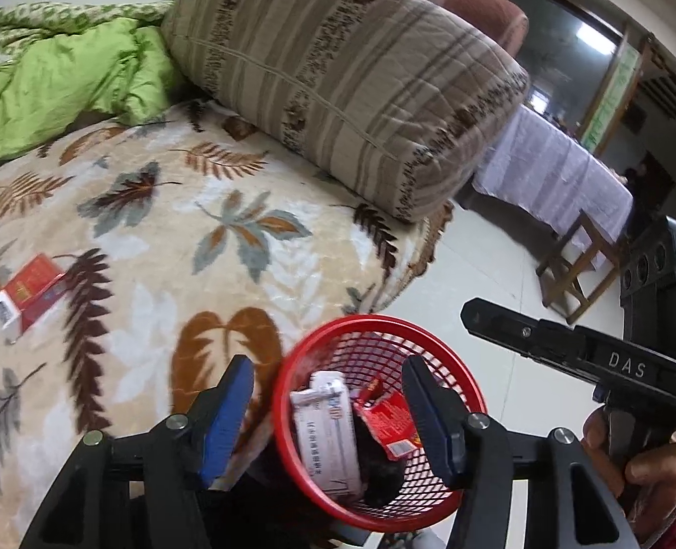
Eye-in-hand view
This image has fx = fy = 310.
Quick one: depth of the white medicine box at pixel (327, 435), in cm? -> 25.8 cm from the camera.
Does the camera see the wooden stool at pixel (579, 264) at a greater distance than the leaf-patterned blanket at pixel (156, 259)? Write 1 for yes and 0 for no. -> 1
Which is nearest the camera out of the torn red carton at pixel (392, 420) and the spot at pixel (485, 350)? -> That's the torn red carton at pixel (392, 420).
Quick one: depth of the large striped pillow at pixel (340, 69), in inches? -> Depth: 15.5 in.
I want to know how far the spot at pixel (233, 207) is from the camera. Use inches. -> Its depth is about 14.9 in.
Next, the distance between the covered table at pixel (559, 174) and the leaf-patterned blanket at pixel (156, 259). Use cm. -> Approximately 192.9 cm.
